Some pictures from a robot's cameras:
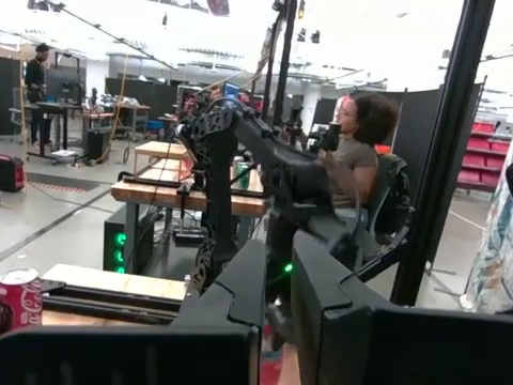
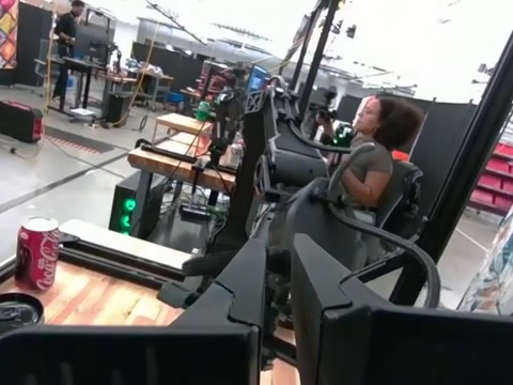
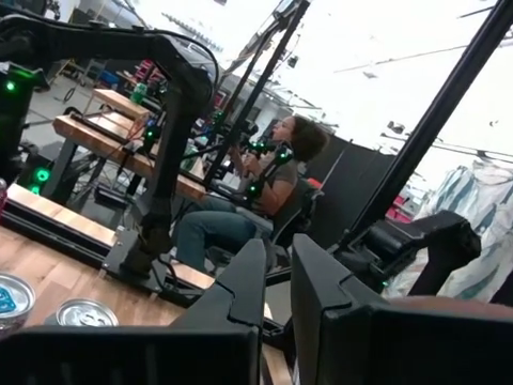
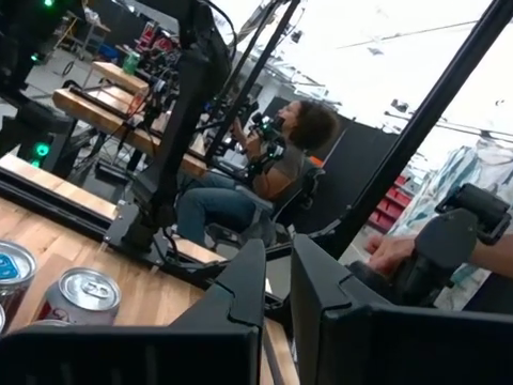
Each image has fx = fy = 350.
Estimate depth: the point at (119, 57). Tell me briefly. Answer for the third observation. About 0.50 m.
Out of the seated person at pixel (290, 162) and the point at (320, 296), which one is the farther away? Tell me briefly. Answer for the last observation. The seated person at pixel (290, 162) is deeper.
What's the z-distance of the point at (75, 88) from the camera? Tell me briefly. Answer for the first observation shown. Roughly 4.99 m from the viewpoint.
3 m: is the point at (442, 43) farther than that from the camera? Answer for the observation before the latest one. yes
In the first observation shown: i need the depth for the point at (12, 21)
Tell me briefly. Looks like 4.60 m.
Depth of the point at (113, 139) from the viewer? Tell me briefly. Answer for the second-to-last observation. The point at (113, 139) sits about 1.71 m away.
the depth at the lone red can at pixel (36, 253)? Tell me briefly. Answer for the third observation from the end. The lone red can at pixel (36, 253) sits about 0.57 m away.
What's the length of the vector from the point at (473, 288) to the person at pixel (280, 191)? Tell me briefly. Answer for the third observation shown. Approximately 1.25 m.
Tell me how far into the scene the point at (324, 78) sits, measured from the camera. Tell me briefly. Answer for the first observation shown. The camera is 5.12 m from the point at (324, 78).
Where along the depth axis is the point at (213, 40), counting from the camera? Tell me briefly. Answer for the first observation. Its depth is about 5.16 m.
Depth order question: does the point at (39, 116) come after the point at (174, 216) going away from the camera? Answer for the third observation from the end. yes
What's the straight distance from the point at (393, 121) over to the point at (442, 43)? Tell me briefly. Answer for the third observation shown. My estimate is 1.12 m.
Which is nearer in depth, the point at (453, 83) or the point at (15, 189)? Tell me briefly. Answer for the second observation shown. the point at (15, 189)
